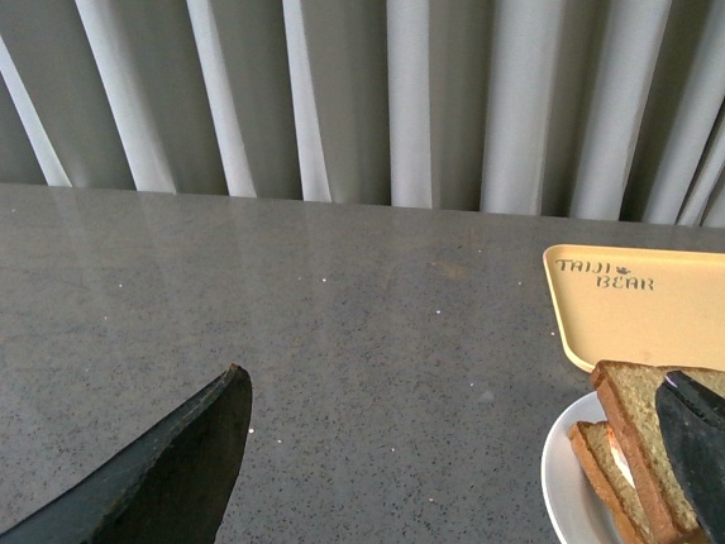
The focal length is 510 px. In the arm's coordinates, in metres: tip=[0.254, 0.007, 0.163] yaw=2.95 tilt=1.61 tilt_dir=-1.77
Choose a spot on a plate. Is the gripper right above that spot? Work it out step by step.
Plate: at (570, 486)
Where the gripper would land: below the image
Gap right in the image: about 0.104 m
Gap up in the image: about 0.141 m
Image right, in the arm's axes = (cos(yaw), sin(yaw)) = (cos(2.95), sin(2.95)) = (-0.982, 0.190)
Image up, in the arm's axes = (-sin(yaw), cos(yaw)) = (-0.190, -0.982)
Move = gap right * image right + gap up * image up = 0.104 * (-0.982, 0.190) + 0.141 * (-0.190, -0.982) = (-0.129, -0.119) m
New position = tip + move = (0.254, 0.007) + (-0.129, -0.119) = (0.125, -0.112) m
Distance to move = sqrt((-0.129)^2 + (-0.119)^2) = 0.176 m
Lined up (within 0.02 m)? 0.176 >= 0.02, so no
